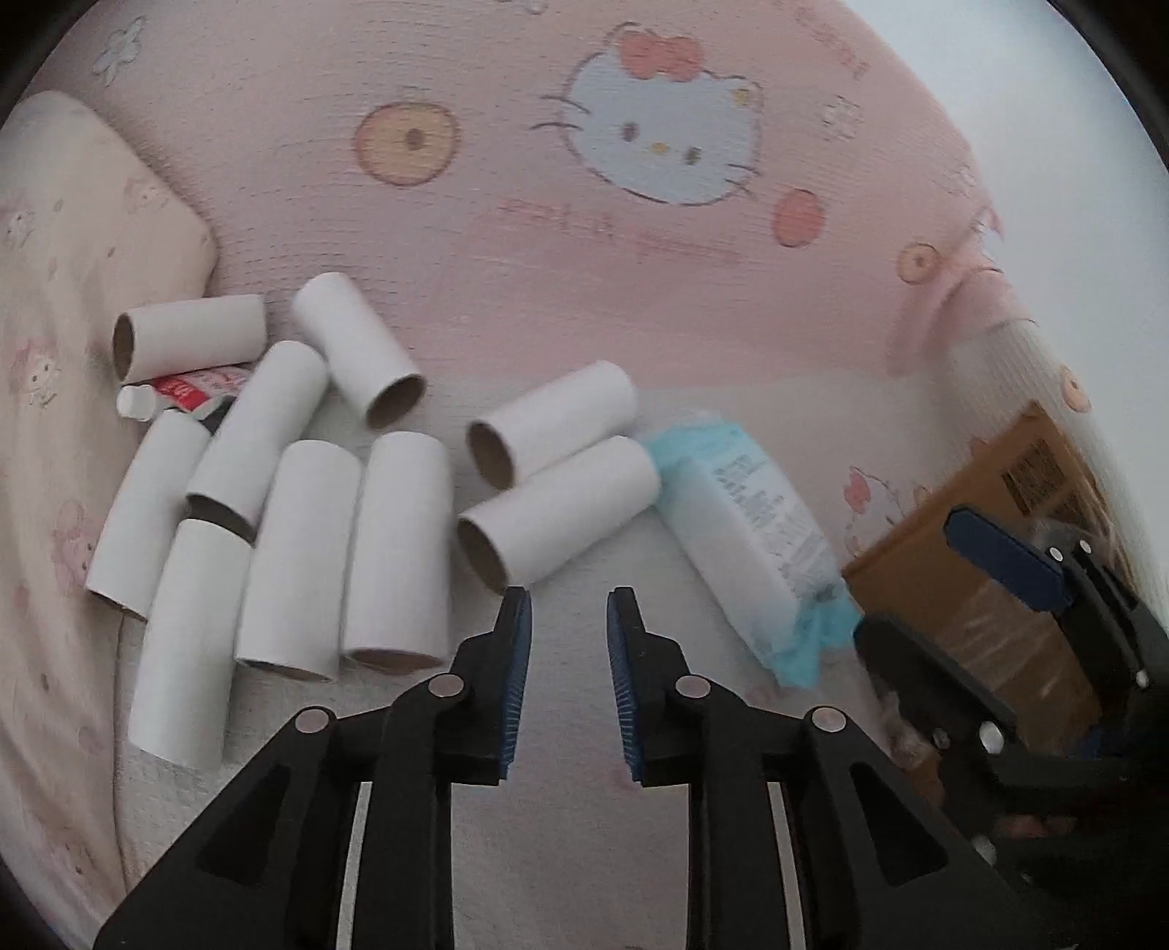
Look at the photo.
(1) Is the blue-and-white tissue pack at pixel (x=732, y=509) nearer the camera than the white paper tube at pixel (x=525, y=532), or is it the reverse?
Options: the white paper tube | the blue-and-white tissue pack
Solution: the white paper tube
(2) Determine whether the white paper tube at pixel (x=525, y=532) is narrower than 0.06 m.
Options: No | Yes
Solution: Yes
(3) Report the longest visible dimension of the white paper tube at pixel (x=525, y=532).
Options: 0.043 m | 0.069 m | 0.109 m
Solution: 0.109 m
